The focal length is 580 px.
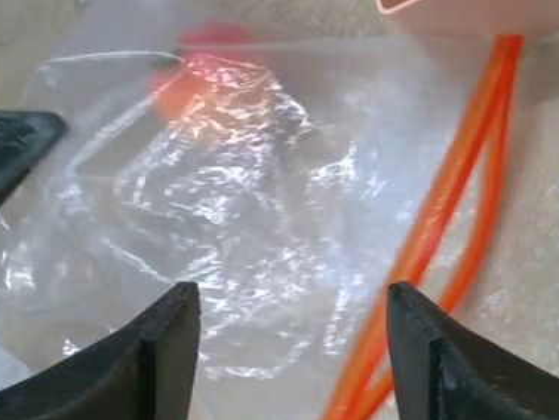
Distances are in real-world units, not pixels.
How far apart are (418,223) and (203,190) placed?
0.158 meters

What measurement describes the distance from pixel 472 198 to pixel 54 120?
224 millimetres

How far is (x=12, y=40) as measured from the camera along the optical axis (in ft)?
1.810

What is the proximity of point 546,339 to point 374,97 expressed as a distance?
162 millimetres

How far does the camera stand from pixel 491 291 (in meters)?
0.294

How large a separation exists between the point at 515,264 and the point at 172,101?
0.868ft

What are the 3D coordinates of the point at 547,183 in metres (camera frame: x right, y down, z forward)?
(0.133, -0.013, 0.284)

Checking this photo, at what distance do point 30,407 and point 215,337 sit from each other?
1.061ft

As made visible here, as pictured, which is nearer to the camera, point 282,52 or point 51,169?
point 282,52

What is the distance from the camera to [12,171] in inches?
12.14

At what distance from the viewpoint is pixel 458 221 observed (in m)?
0.306

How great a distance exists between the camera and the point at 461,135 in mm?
309

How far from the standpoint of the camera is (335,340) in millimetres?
340

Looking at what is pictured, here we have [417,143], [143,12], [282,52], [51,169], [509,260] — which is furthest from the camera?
[51,169]

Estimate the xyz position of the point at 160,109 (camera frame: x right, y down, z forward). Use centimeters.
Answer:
(-8.8, -7.4, 43.7)

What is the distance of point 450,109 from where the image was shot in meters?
0.315

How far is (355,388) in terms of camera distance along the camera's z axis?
1.072 ft

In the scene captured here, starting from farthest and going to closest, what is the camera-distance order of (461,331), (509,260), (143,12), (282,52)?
(143,12)
(282,52)
(509,260)
(461,331)

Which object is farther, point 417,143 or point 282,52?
point 282,52

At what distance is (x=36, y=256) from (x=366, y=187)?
12.29 inches

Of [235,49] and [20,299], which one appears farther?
[20,299]

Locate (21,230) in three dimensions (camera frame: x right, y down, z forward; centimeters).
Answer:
(-22.8, 1.9, 51.9)

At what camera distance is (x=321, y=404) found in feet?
1.123
